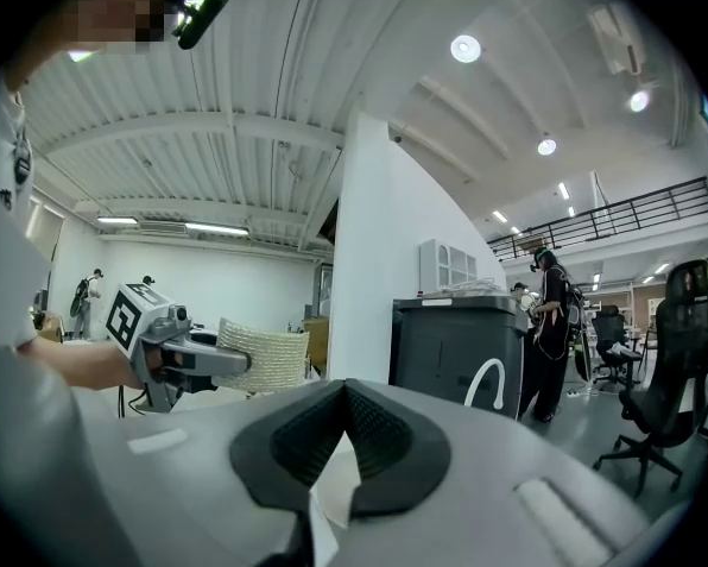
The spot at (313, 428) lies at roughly 2.6 in from the camera.
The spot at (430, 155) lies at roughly 165.1 in from the camera.
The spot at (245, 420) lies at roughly 1.9 in from the camera.
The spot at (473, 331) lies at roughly 22.2 in from the camera.
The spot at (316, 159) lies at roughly 66.3 in from the camera.
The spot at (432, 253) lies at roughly 77.8 in from the camera.
